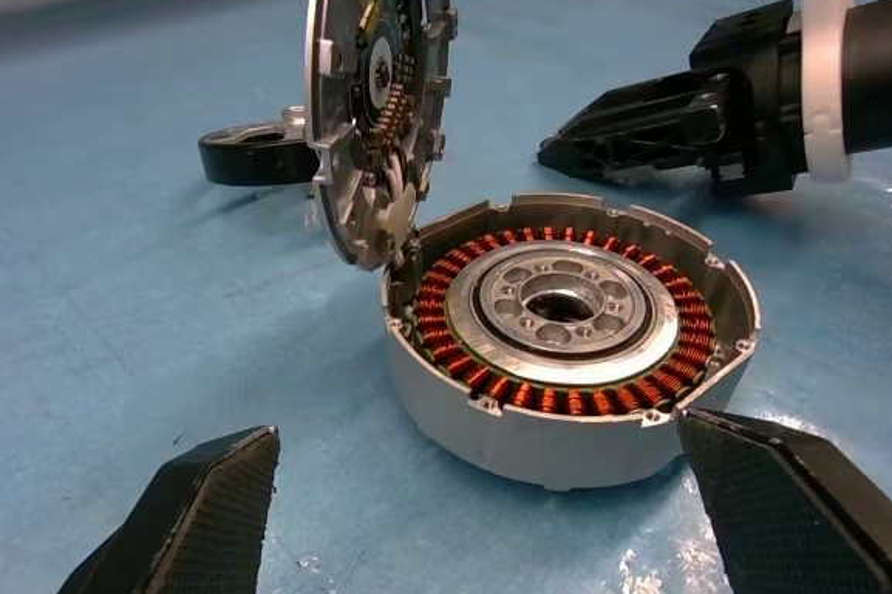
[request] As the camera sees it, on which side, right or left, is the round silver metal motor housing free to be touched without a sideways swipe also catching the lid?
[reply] right
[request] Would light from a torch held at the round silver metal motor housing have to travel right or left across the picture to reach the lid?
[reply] left
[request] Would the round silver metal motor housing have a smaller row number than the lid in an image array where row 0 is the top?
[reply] no
